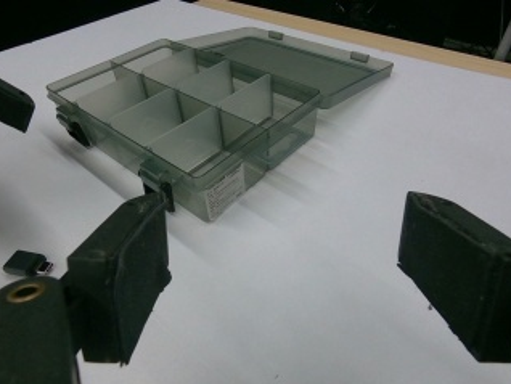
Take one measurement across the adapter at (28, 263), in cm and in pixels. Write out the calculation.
True span ≈ 2.7 cm
Endpoints: (5, 263), (52, 263)
Span in the image = 52 - 5 = 47 px
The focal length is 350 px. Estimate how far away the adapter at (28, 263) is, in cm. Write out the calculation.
Depth = focal length × true span / span in the image = 350 × 2.7 / 47 = 20.1 cm
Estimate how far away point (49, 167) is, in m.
0.280
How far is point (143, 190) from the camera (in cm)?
24.1
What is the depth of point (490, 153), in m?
0.266
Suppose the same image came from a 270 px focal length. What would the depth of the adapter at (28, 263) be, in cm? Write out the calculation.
Depth = focal length × true span / span in the image = 270 × 2.7 / 47 = 15.5 cm
